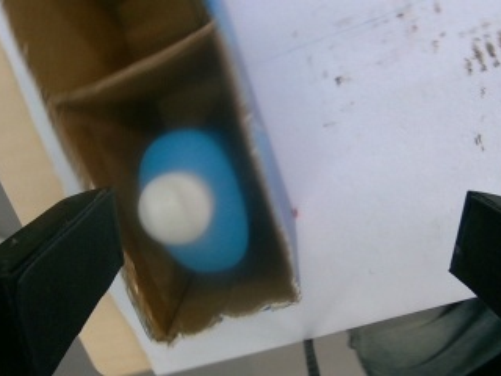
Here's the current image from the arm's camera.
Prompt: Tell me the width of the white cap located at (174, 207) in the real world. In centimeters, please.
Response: 3.3 cm

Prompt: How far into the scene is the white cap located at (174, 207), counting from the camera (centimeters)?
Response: 14.9 cm

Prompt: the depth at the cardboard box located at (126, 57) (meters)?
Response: 0.304 m

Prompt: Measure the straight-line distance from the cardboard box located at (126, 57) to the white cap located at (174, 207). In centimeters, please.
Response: 21.5 cm

